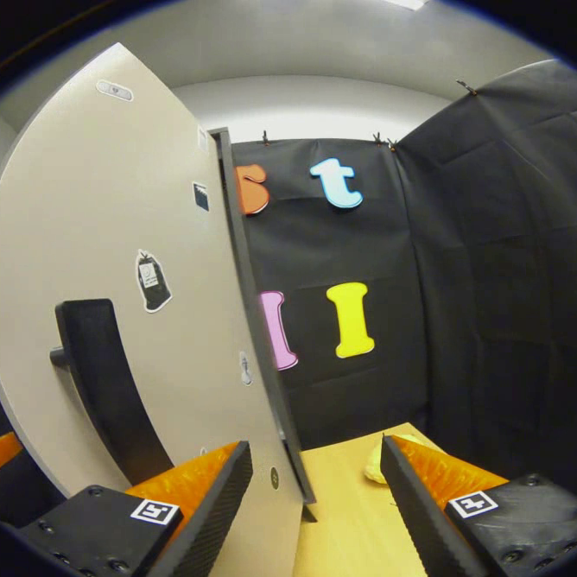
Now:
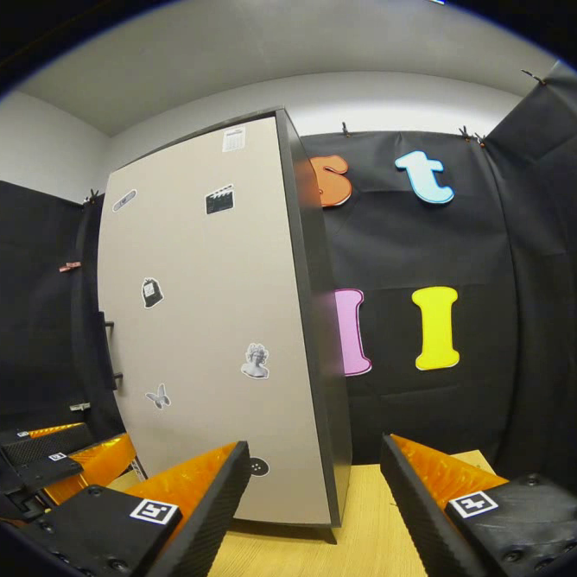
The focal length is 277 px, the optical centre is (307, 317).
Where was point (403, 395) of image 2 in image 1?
[329, 382]
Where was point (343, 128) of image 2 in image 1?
[263, 136]
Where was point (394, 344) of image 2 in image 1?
[314, 337]
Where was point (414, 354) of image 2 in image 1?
[333, 344]
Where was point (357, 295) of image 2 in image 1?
[278, 296]
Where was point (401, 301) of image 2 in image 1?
[317, 298]
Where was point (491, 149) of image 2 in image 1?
[400, 154]
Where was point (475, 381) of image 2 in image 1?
[391, 363]
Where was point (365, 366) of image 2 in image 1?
[293, 360]
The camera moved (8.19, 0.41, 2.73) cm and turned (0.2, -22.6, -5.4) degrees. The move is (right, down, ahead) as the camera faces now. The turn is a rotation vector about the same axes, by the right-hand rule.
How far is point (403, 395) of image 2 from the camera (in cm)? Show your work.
In image 1: (329, 382)
Lens distortion: too large to triangulate
Depth by eye ≈ 60.5 cm
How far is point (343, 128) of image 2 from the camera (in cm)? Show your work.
In image 1: (263, 136)
Lens distortion: too large to triangulate
Depth by eye ≈ 62.0 cm
